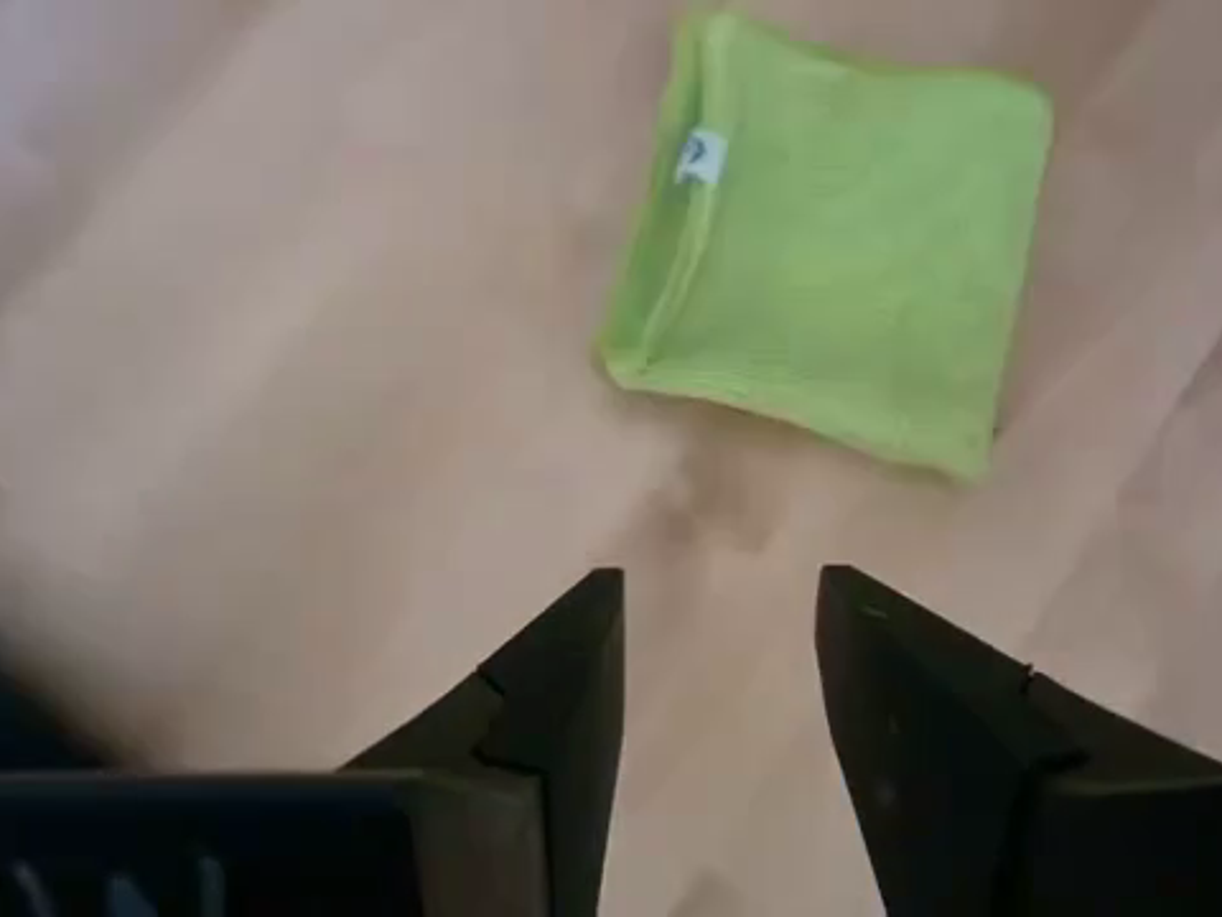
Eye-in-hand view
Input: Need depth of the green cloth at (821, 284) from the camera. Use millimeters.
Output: about 312 mm
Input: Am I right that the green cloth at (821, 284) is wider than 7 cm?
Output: yes
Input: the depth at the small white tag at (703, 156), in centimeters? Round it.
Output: about 30 cm
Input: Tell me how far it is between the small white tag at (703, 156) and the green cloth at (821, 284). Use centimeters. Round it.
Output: about 6 cm
